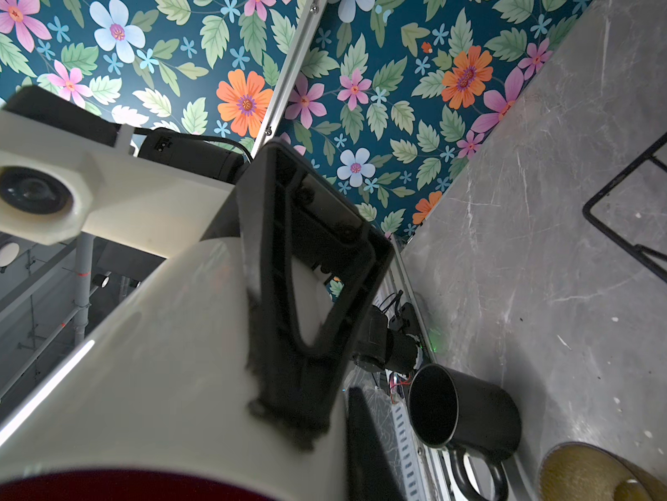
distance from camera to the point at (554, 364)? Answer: 31.3 centimeters
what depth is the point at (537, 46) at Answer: 52.0 centimeters
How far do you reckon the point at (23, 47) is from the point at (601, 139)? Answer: 94.4 centimeters
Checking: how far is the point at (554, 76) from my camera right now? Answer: 44.4 centimeters
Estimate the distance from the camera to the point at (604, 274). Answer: 29.9 centimeters
